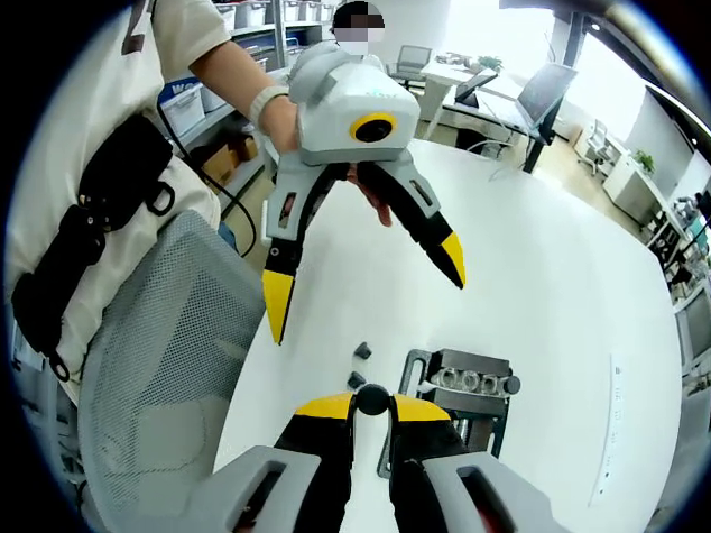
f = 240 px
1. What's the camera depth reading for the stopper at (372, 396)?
114 mm
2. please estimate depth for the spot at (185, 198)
207 mm
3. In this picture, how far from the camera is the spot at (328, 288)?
305 mm
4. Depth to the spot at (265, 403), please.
225 mm
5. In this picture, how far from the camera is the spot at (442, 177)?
439 mm
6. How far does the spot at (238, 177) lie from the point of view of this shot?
1535 mm
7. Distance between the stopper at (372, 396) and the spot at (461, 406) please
128 mm
